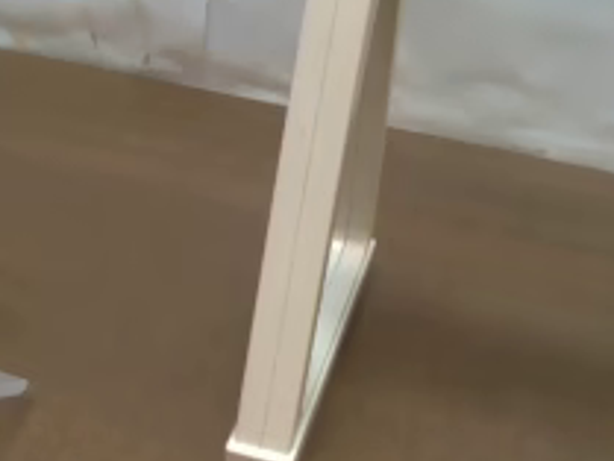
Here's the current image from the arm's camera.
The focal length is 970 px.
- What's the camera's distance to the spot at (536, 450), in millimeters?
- 383 millimeters
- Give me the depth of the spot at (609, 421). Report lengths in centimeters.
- 40.5 centimeters
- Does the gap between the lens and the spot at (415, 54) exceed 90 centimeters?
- nope
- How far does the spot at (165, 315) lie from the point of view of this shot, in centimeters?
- 43.2 centimeters
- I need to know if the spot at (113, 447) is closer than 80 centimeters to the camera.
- yep
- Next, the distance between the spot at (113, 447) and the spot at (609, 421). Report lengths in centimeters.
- 20.3 centimeters
